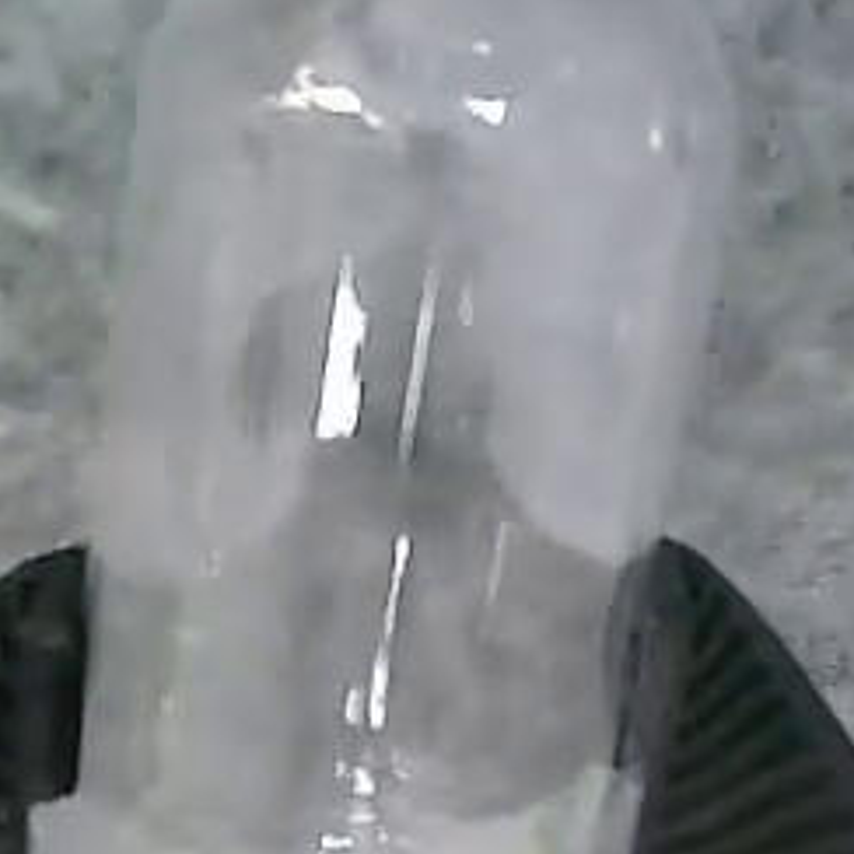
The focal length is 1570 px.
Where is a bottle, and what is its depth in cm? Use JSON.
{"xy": [432, 152], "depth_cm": 12.0}
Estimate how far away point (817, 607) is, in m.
0.150
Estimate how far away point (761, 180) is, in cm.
13.4
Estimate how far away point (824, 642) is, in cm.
15.1
